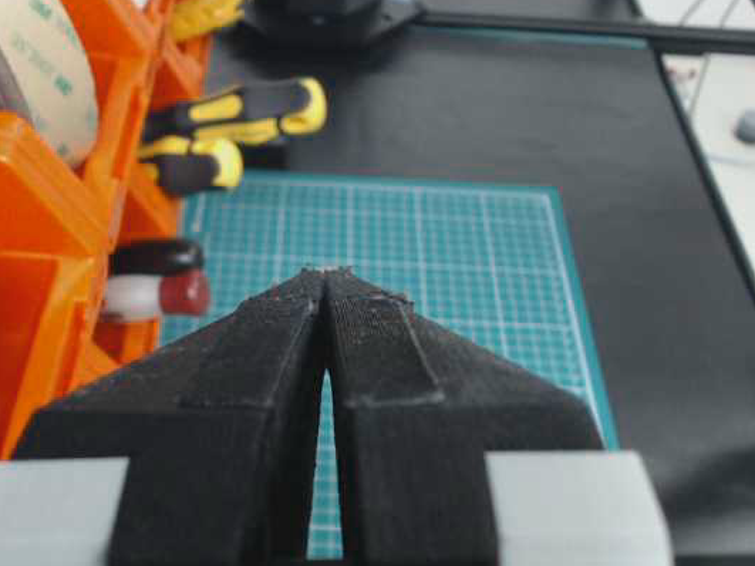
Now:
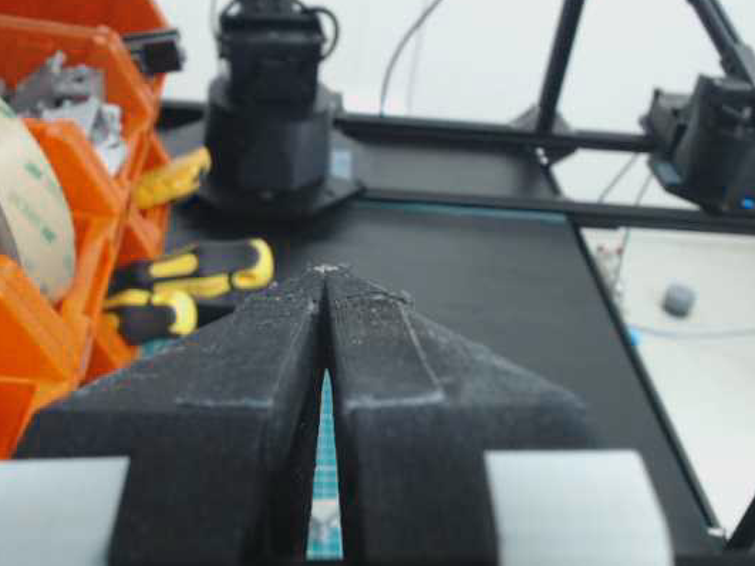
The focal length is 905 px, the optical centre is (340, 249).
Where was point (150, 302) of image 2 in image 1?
[190, 151]
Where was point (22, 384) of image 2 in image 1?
[40, 261]
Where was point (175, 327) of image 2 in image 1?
[219, 179]
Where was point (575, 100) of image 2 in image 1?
out of view
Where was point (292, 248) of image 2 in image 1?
[348, 80]
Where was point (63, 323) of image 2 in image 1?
[86, 189]
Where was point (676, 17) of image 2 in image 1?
out of view
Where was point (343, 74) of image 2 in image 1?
out of view
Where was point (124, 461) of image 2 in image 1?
on the gripper
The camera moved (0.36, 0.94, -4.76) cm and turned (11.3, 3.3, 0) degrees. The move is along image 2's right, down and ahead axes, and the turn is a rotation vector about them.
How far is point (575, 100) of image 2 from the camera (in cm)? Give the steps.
In image 1: out of view, so can't triangulate
Estimated depth ≈ 205.9 cm
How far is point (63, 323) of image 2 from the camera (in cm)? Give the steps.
In image 1: (86, 189)
Lens distortion: small
Without the rotation = (86, 189) rotated by (-11.3, -3.3, 0) degrees = (27, 369)
Disparity in y = 369 − 323 = 46 px
Pixels from centre = 369 − 249 = 120 px
Depth = (focal length × move down − pixels from centre × move ahead) / disparity = (905 × 0.94 − 120 × (-4.76)) / 46 = (850.7 − (-571.2)) / 46 = 1421.9 / 46 = 30.9 cm
